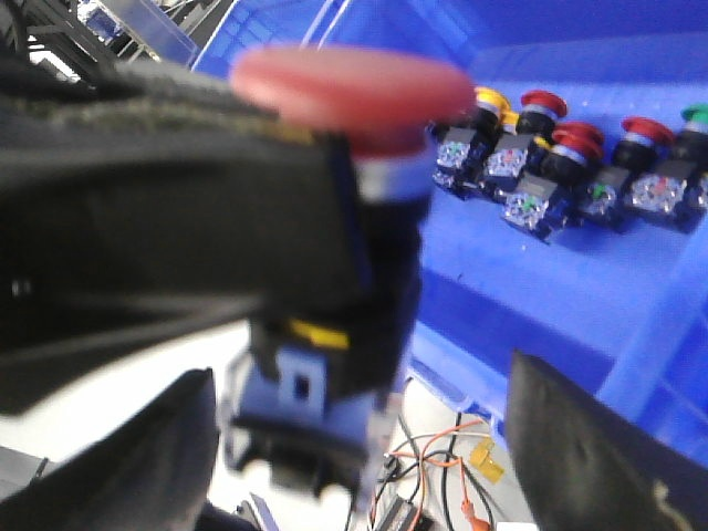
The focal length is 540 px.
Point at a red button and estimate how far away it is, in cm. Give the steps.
Pixel: (370, 94)
Edges: (232, 85), (460, 113)
Size in pixels = √((460 − 232)² + (113 − 85)²) = 230 px
Real size ≈ 3.4 cm
Depth = focal length × real size / size in pixels = 540 × 3.4 / 230 = 8.0 cm
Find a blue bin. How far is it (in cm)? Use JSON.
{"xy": [603, 303], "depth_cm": 38.1}
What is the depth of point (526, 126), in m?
0.438
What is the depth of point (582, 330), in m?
0.383
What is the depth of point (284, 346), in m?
0.093
